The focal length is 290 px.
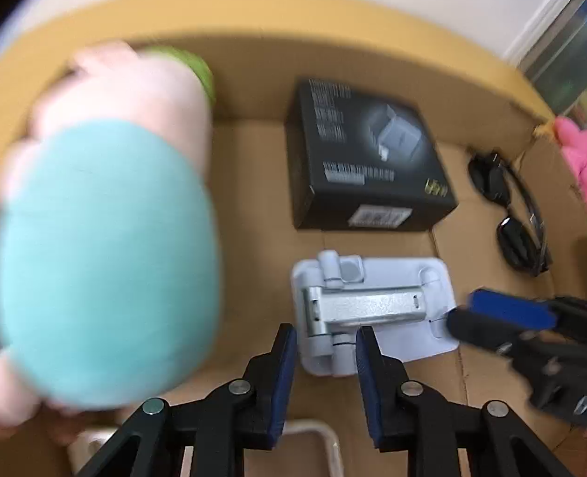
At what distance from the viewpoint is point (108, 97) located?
8.5cm

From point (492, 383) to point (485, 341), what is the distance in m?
0.103

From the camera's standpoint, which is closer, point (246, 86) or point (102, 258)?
point (102, 258)

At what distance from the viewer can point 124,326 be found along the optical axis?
70 millimetres

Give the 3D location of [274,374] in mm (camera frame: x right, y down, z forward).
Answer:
(-7, 42, 83)

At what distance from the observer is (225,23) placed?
0.303 m

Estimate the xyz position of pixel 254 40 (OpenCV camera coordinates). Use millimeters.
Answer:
(-31, -138, 165)

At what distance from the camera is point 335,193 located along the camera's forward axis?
0.147 meters

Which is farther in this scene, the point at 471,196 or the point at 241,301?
the point at 471,196

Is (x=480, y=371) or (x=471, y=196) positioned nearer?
(x=480, y=371)

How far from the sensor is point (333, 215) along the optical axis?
16.5cm

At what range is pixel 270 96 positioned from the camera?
0.207 meters

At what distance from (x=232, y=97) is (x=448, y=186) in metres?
0.172

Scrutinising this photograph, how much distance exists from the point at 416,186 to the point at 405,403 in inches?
5.06

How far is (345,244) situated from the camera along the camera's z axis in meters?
0.180

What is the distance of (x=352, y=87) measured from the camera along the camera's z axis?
0.186 m

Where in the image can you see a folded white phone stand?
[371,307]

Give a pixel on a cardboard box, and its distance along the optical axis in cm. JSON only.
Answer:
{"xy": [249, 51], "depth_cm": 17.2}

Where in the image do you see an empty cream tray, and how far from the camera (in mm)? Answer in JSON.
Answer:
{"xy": [333, 471], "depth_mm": 119}

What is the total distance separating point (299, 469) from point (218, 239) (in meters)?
0.140
